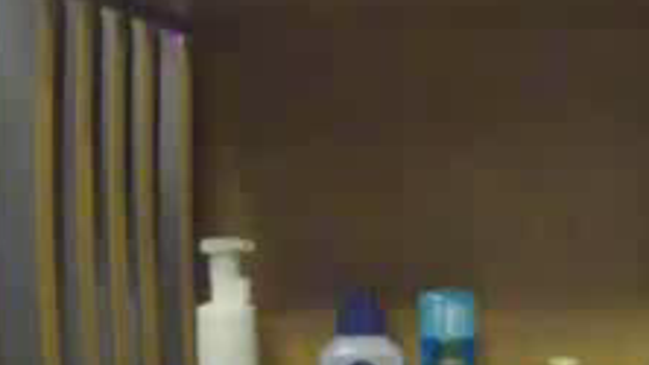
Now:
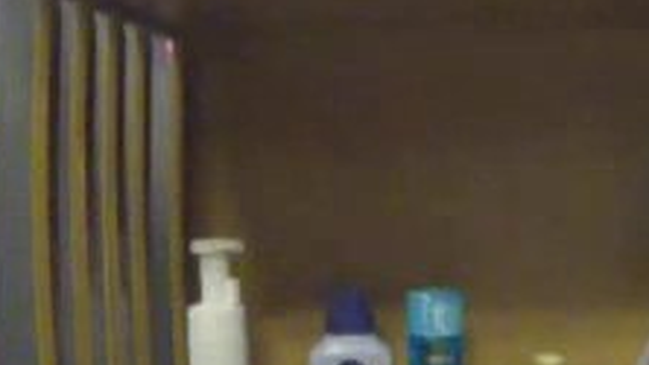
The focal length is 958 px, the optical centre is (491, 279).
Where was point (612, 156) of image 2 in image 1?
[630, 155]
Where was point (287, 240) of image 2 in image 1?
[298, 240]
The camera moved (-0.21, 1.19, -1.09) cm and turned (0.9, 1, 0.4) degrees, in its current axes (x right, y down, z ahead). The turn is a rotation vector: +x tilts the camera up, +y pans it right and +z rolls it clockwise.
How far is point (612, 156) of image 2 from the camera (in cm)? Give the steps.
Match in image 1: (630, 155)
Lens distortion: too large to triangulate
Depth by eye ≈ 74.6 cm
